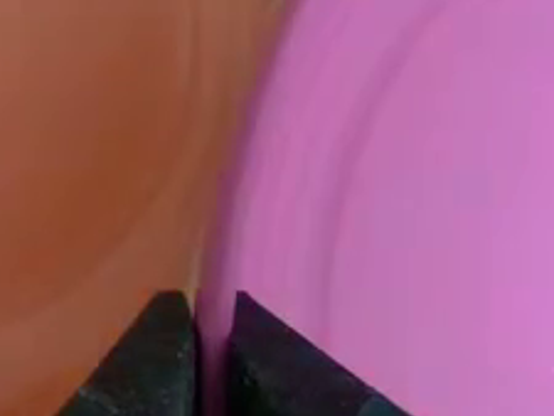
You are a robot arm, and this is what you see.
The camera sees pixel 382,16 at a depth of 0.118 meters.
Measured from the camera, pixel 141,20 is 0.193 meters away.
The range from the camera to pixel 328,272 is 0.122 meters.
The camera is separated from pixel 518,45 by 0.135 meters.
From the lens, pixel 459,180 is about 0.134 meters away.
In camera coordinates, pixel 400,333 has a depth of 0.132 meters.
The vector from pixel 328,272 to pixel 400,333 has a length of 0.018 meters.
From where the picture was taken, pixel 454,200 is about 0.134 meters away.
